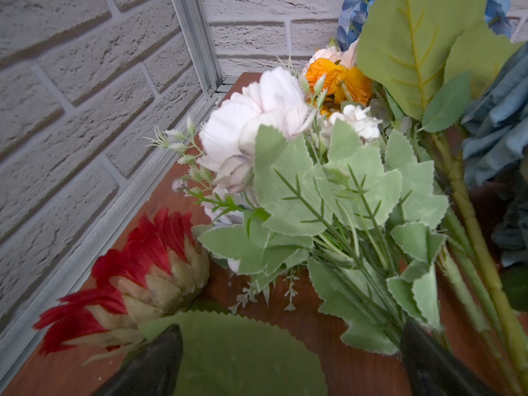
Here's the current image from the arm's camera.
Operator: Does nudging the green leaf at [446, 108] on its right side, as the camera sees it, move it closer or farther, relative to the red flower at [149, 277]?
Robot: closer
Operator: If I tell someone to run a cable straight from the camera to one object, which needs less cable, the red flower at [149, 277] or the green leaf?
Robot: the red flower
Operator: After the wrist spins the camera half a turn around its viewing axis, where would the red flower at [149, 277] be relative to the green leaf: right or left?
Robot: right
